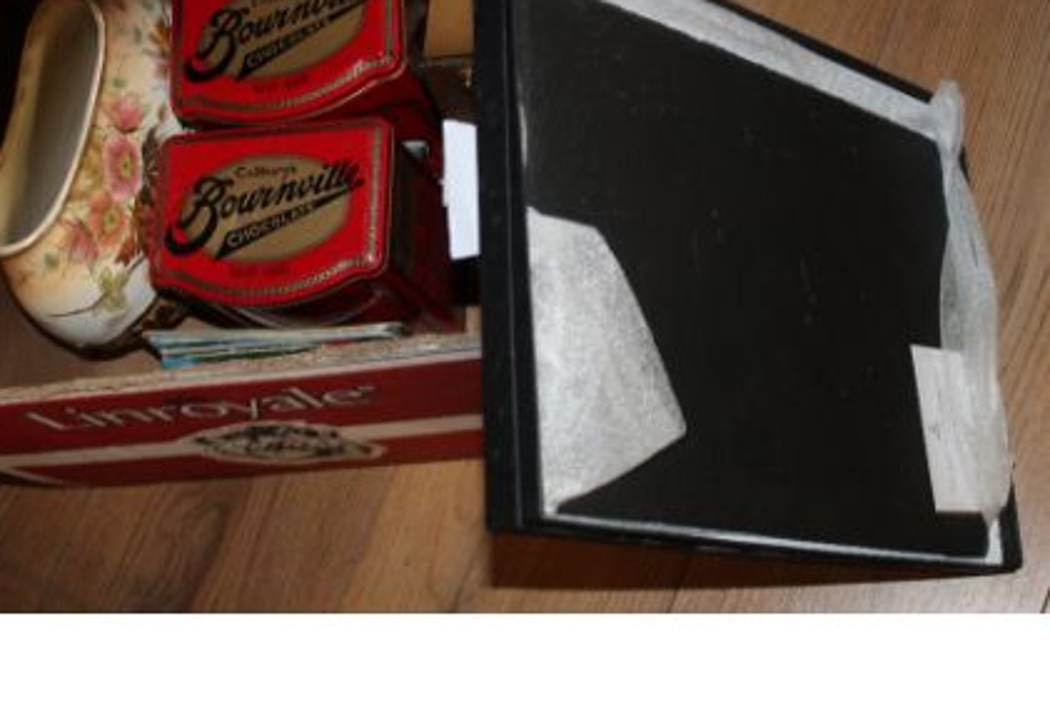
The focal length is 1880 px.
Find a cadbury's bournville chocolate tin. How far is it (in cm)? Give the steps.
Location: (303, 225)
Edges: (160, 205), (447, 248)
Apparent span = sqrt((447 - 160)**2 + (248 - 205)**2) = 290 px
Real span ~ 14.7 cm
Distance = focal length * real span / apparent span = 1880 * 14.7 / 290 = 95.3 cm
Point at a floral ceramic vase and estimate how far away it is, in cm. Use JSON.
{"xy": [83, 168], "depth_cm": 101.5}
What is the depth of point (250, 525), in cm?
110.3
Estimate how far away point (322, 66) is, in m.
0.99
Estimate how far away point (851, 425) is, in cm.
85.5
